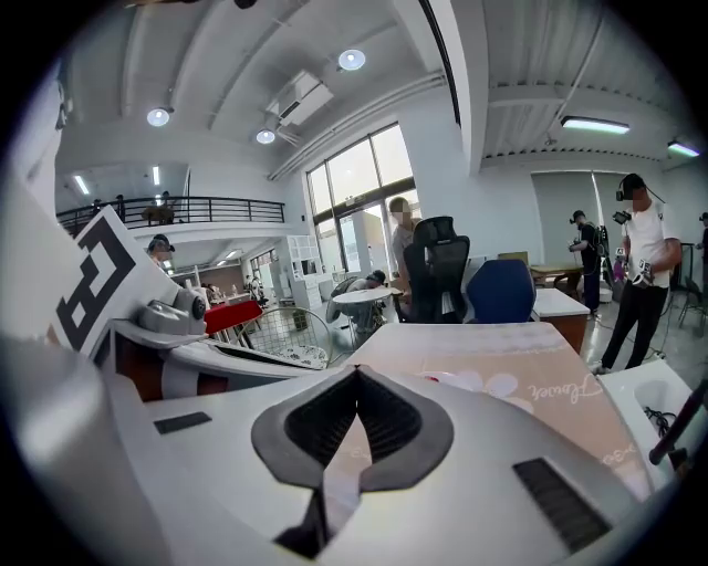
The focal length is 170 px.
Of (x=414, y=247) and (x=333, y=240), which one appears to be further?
(x=333, y=240)

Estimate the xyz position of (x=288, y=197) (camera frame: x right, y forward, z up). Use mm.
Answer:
(-2353, 5132, 2970)

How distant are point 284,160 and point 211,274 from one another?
4.892m

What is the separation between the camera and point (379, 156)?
12.198 ft

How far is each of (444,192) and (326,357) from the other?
3.617 m

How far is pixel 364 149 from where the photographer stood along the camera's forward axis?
12.727ft

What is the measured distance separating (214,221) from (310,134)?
371.5 centimetres

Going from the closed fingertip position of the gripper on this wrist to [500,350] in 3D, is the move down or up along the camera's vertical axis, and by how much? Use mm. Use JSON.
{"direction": "down", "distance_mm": 120}

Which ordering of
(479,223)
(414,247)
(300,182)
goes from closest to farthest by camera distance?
1. (414,247)
2. (479,223)
3. (300,182)

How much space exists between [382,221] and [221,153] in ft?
17.620

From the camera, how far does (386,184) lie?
380.9 cm

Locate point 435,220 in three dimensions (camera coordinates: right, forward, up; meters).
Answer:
(0.492, 0.952, 0.395)

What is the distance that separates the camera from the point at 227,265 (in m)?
5.561

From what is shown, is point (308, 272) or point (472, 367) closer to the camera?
point (472, 367)

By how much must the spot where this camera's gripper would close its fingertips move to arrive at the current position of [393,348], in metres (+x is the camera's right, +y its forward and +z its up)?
(0.119, 0.377, -0.146)

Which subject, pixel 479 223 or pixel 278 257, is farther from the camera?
pixel 278 257

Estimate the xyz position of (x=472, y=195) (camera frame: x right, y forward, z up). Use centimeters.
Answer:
(224.1, 261.3, 170.8)

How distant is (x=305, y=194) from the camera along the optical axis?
485.3cm

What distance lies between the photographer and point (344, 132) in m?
3.641

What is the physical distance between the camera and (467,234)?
2.836m

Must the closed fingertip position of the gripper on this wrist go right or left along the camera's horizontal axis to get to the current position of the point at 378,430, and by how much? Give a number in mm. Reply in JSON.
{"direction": "right", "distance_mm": 20}

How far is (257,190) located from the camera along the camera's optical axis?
4.537 m

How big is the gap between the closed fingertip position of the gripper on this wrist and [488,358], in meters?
0.413

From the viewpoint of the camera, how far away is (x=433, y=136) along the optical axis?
8.828 ft

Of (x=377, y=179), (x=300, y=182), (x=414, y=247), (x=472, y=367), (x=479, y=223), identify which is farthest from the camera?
(x=300, y=182)

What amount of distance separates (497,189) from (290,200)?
5717mm

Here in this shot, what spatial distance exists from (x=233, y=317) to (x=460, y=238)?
2031 mm
